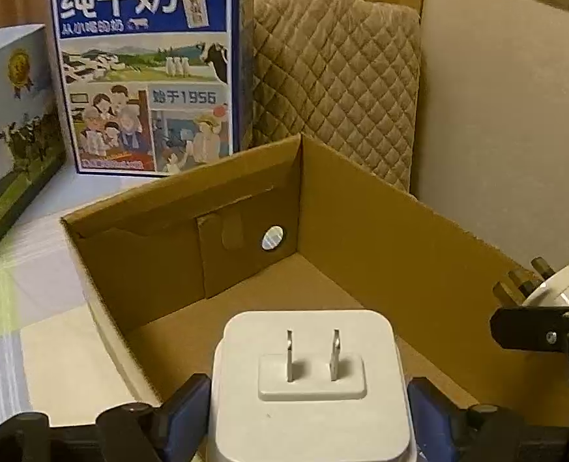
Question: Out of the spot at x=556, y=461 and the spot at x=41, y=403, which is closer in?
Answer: The spot at x=556, y=461.

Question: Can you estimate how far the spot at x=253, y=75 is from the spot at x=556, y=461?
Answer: 59.6 centimeters.

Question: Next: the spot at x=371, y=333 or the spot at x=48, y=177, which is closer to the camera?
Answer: The spot at x=371, y=333.

